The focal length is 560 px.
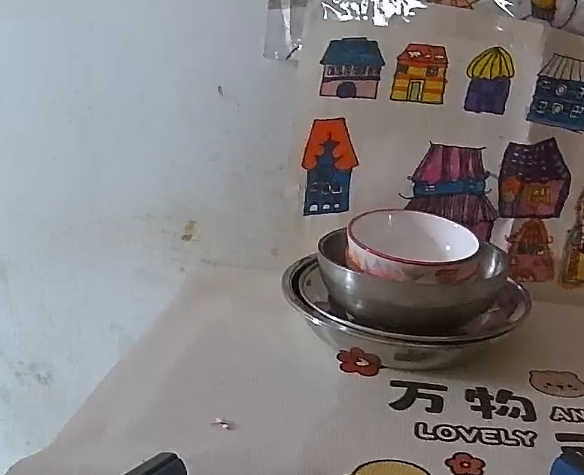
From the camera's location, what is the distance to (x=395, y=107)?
0.425 m

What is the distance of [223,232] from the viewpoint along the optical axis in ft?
1.584

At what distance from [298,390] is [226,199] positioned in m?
0.211

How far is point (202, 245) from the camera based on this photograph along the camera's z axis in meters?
0.489

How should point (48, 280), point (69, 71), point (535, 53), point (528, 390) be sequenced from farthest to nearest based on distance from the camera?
point (48, 280)
point (69, 71)
point (535, 53)
point (528, 390)

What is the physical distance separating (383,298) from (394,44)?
21.0cm

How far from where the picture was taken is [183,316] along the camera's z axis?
0.396 meters

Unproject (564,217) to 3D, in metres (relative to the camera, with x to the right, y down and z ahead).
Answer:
(0.221, -0.021, 0.423)

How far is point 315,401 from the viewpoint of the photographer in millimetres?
298

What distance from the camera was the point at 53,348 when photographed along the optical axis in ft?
1.820

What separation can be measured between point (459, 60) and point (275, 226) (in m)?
0.201

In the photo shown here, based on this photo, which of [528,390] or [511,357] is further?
[511,357]

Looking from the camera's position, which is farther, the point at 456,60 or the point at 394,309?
the point at 456,60

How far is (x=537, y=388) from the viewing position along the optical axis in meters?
0.312

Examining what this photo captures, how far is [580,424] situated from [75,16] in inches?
19.84

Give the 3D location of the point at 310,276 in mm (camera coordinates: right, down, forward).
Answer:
(13, 27, 389)

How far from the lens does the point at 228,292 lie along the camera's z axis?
0.436 m

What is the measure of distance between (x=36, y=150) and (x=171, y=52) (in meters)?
0.164

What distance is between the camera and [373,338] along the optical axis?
1.009 ft

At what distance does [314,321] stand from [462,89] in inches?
8.64

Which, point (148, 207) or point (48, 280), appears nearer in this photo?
point (148, 207)

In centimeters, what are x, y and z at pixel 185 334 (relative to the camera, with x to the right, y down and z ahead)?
(-7.2, 6.3, 36.9)

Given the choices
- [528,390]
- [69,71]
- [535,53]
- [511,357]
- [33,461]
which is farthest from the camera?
[69,71]
